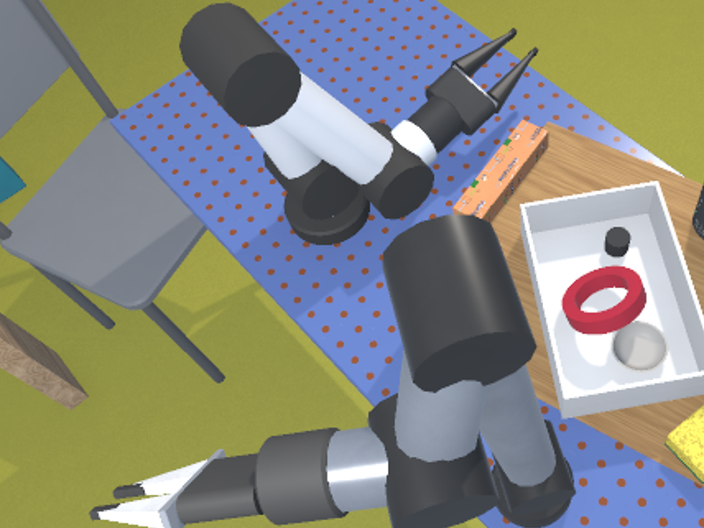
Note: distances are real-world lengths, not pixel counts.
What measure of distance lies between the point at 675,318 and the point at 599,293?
0.111 meters

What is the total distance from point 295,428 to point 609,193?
1153mm

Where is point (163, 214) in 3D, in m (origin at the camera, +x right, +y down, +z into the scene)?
(-0.411, -0.107, 1.757)

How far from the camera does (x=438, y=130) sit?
3.615 ft

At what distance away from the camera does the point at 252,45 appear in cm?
86.7

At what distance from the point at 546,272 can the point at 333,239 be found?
32.7 cm

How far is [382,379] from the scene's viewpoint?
3.391ft

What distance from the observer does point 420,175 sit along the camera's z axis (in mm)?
1075

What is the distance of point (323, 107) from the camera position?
96.8 centimetres

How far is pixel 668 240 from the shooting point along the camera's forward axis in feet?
3.235

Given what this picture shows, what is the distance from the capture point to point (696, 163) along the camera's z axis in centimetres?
206.5

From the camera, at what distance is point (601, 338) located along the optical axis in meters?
0.988

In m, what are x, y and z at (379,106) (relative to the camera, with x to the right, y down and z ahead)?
(0.049, -0.268, 1.294)

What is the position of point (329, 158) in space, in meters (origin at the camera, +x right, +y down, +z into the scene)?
(-0.027, -0.140, 1.025)

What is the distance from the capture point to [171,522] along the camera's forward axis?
555 mm
